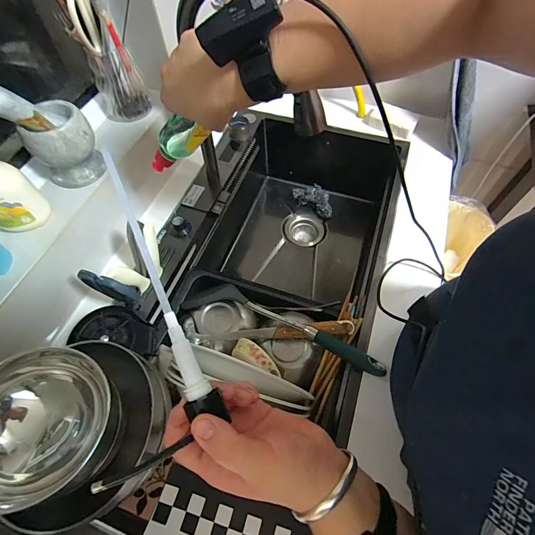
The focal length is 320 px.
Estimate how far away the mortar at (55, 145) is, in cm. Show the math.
Edge pixels: (35, 105), (96, 181)
Actual size: about 15.7 cm
Apparent size = sqrt((96 - 35)^2 + (181 - 105)^2) = 97 px
Depth = focal length * actual size / apparent size = 320 * 15.7 / 97 = 51.8 cm
